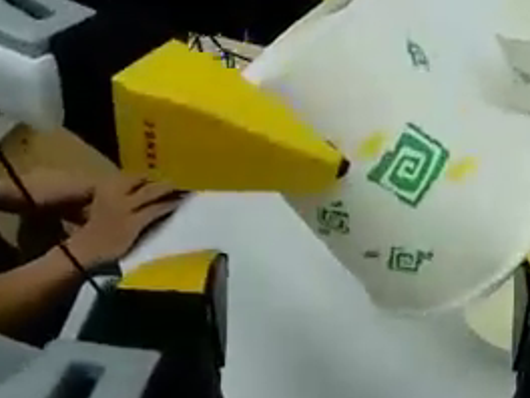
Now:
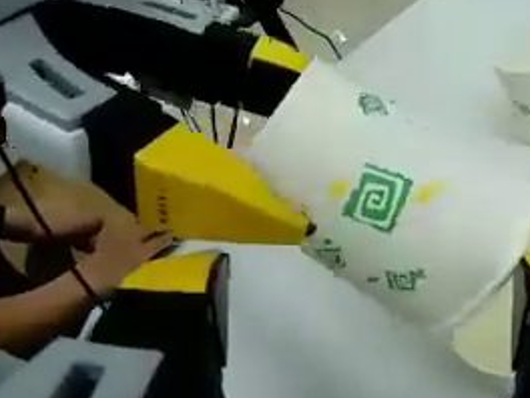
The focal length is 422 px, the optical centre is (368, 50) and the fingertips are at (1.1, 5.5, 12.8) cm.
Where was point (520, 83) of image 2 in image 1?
[522, 50]
